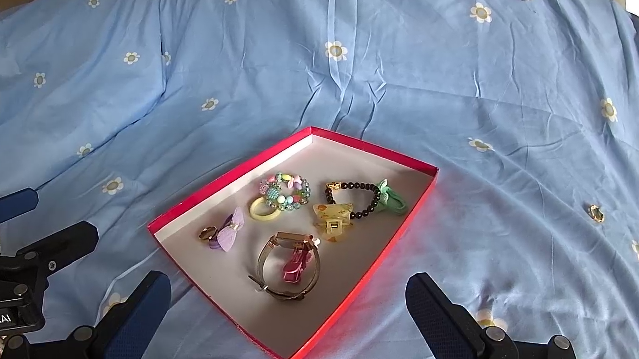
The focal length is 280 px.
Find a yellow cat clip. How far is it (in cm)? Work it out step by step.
Pixel: (335, 215)
Edge pixels: (332, 204), (334, 241)
Size in the image = sqrt((334 - 332)^2 + (241 - 204)^2) = 37 px
Physical size ≈ 3.7 cm
Depth = focal length * physical size / size in the image = 280 * 3.7 / 37 = 28.0 cm
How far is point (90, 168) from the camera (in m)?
0.529
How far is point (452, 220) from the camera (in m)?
0.268
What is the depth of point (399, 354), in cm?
16.9
